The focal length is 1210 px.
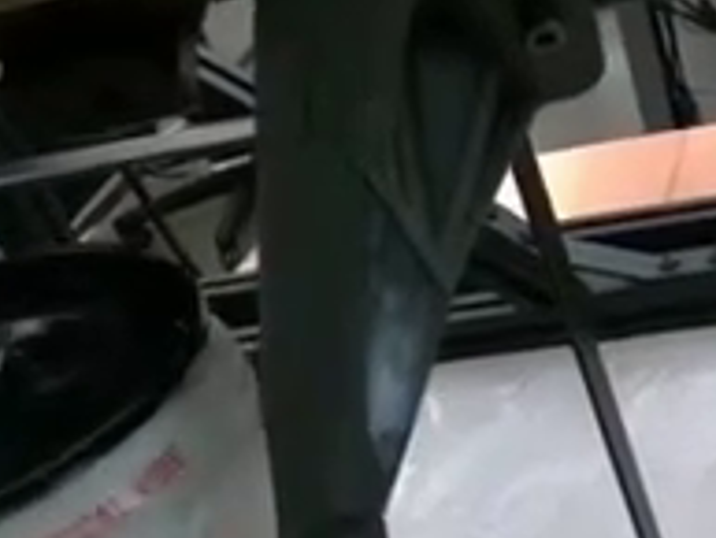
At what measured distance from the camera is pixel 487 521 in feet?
1.344

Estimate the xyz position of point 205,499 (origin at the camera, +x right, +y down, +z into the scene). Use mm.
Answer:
(-14, 23, 125)

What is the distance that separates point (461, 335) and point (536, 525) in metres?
0.138

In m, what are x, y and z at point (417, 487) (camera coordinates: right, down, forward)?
(0.022, 0.080, 0.446)

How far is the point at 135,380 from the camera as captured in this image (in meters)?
0.125

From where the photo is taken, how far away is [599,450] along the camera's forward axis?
419 mm

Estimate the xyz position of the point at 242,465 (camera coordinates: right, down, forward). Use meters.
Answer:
(-0.011, 0.020, 0.130)

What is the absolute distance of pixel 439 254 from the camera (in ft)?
0.389

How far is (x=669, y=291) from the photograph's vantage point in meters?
0.473

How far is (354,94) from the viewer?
0.389ft

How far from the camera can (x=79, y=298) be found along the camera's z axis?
142 millimetres

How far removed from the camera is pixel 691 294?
1.537ft

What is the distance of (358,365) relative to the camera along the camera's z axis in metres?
0.113
